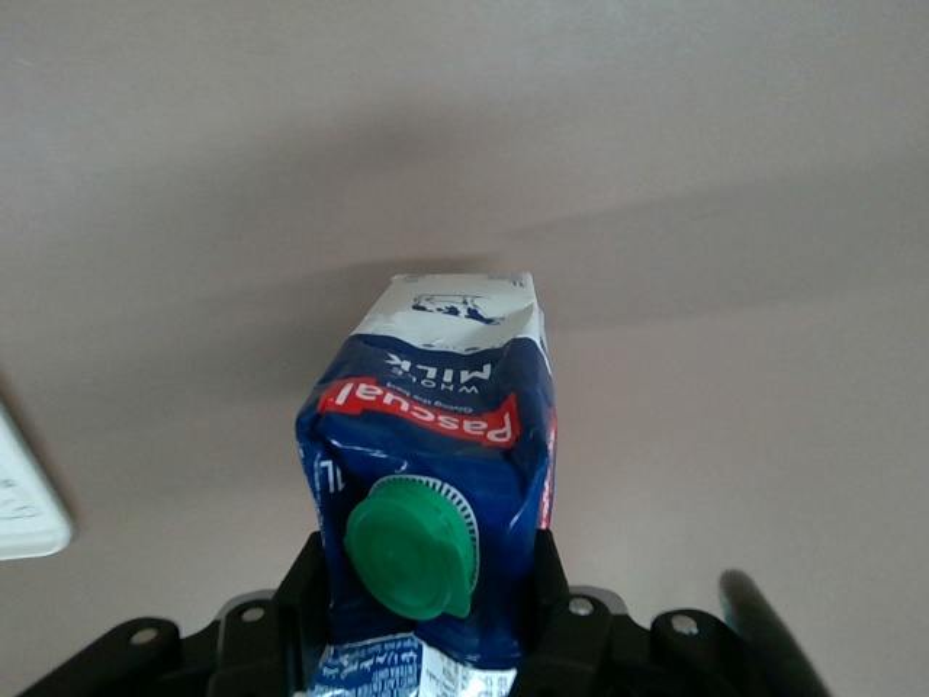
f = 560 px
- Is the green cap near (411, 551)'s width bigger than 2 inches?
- no
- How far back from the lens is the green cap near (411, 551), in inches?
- The camera is 4.8 inches from the green cap near (411, 551).
